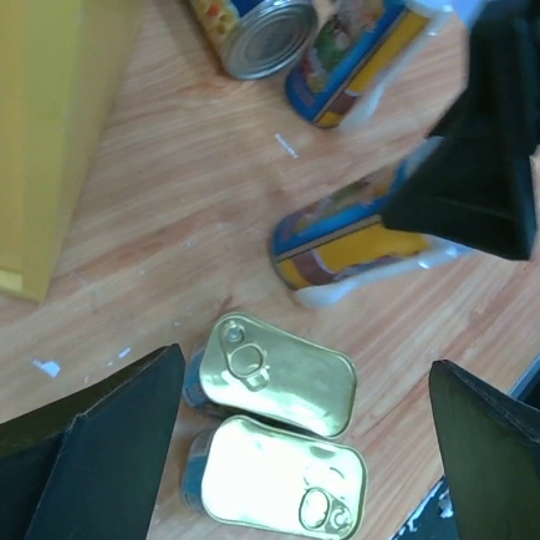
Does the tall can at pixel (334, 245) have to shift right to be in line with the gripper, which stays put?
No.
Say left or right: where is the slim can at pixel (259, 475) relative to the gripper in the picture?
Left.
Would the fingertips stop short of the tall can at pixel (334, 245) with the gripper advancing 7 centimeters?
Yes.
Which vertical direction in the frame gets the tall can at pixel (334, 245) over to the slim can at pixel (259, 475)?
Down.
